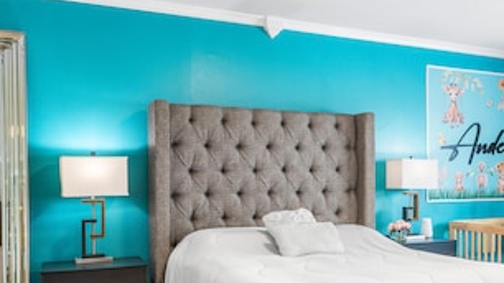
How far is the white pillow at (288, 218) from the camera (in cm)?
342.8
